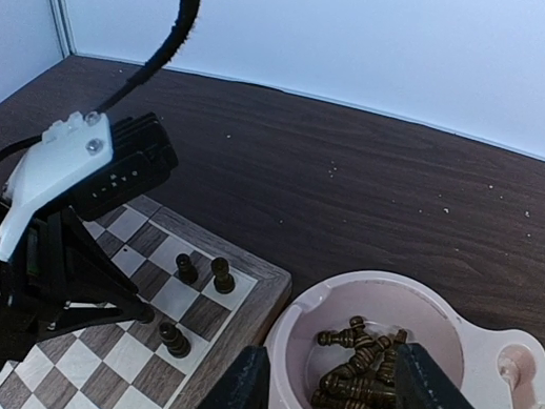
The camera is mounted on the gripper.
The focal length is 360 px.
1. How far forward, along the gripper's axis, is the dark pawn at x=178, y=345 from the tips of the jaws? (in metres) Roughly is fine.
0.08 m
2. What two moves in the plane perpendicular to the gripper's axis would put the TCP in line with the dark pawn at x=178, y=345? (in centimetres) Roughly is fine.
10 cm to the left; 10 cm down
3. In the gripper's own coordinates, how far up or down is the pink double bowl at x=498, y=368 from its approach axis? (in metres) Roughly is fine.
0.12 m down
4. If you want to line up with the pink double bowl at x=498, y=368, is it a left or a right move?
right
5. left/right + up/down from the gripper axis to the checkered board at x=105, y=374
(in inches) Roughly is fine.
6 in to the left; 5 in down
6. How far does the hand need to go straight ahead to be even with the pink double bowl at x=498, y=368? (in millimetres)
72 mm
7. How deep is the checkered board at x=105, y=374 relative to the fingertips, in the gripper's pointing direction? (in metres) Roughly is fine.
0.05 m
